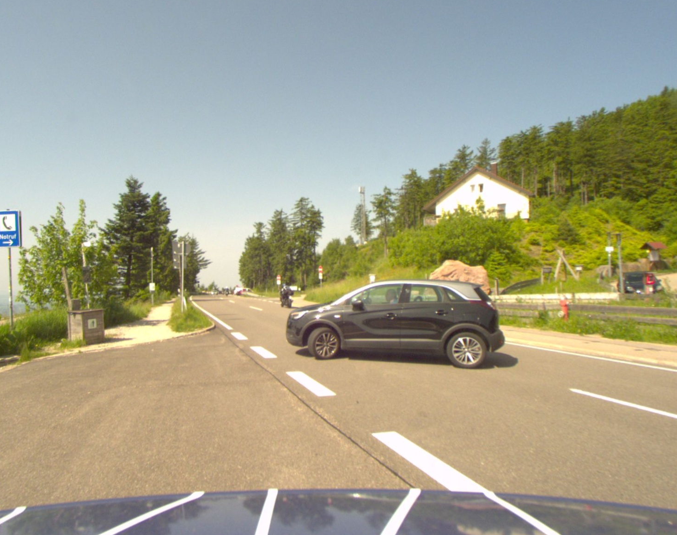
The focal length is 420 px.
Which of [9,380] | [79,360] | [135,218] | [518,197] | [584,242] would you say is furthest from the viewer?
[518,197]

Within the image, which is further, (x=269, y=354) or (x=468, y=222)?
(x=468, y=222)

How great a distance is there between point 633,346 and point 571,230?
35.2 m

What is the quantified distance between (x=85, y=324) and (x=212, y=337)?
11.5 ft

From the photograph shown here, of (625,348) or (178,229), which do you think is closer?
(625,348)

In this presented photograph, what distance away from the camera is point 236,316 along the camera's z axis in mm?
19868

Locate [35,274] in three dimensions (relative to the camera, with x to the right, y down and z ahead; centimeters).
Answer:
(-1101, 26, 1366)

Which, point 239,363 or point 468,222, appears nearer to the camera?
point 239,363

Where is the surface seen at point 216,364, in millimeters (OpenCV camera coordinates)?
(-2516, 1953, 8149)

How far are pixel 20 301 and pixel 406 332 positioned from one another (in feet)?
43.2

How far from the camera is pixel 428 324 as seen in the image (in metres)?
7.89

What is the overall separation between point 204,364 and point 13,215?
20.2 ft

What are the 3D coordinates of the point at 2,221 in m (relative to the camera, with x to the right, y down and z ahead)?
(-8.12, -1.12, 9.01)

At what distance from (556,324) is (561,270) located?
2577cm

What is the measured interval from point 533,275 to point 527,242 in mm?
6784

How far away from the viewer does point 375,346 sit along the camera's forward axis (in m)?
8.03

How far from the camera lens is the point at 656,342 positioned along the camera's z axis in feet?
38.4

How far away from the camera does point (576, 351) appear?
11136mm

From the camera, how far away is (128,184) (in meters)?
35.7

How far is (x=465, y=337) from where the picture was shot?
773 cm

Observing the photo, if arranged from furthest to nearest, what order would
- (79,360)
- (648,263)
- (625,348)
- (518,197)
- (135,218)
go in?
(518,197), (648,263), (135,218), (625,348), (79,360)

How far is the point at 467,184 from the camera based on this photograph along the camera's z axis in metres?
55.2

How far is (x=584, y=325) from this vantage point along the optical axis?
1349 cm
